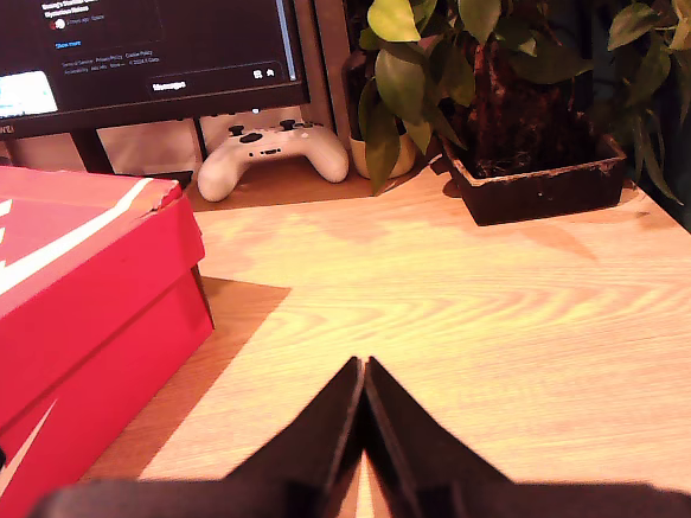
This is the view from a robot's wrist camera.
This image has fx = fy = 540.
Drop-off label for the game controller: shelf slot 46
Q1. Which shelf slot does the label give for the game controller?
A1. The label gives shelf slot 46.

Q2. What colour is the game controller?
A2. White

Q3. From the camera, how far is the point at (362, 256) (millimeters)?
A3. 437 mm

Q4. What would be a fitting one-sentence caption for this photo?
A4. A wooden desk holds a box, a game controller, a monitor and leafy plants.

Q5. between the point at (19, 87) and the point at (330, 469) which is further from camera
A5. The point at (19, 87)

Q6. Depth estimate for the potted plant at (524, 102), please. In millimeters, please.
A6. 463 mm

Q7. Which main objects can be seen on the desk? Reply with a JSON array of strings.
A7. ["box", "monitor", "game controller", "potted plants"]

